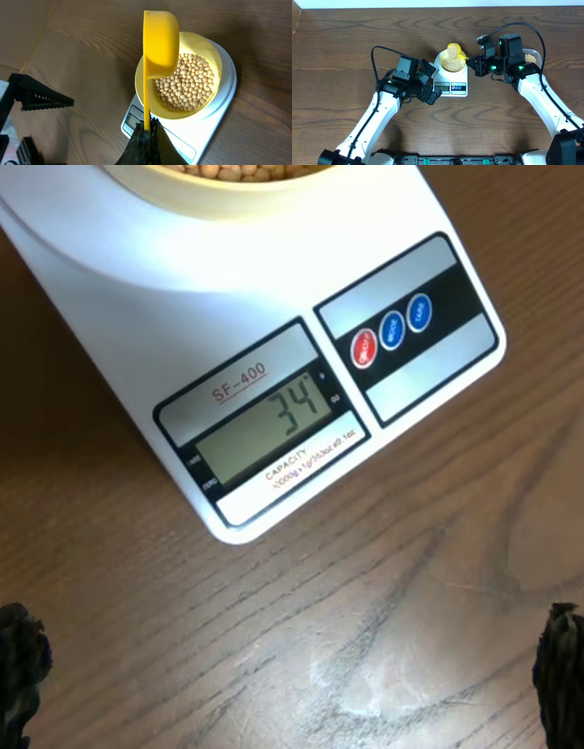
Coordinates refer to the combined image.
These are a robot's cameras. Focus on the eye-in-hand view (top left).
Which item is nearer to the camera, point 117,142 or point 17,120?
point 117,142

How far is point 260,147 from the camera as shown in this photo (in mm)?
192

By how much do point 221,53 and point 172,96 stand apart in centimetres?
9.3

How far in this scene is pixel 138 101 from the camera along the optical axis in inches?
11.23

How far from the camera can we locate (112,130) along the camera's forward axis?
1.084 feet

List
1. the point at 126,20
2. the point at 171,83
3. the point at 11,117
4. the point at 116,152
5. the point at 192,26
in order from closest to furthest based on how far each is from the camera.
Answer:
the point at 171,83 → the point at 192,26 → the point at 116,152 → the point at 126,20 → the point at 11,117

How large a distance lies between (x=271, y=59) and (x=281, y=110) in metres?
0.07

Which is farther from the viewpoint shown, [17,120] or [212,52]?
[17,120]

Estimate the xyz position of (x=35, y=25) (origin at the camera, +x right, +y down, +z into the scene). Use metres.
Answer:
(-0.524, -0.270, 0.705)

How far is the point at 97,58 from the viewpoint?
0.43 m

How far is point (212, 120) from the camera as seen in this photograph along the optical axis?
210mm

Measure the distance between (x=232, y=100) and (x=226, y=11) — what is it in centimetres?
16.0

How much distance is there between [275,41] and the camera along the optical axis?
213 mm

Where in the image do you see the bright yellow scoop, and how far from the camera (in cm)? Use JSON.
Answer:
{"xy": [159, 39], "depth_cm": 11.6}

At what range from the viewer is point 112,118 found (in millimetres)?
339

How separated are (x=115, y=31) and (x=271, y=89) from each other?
1.210 feet

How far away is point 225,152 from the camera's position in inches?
8.31

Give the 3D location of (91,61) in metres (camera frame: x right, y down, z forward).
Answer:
(-0.160, -0.061, 0.442)
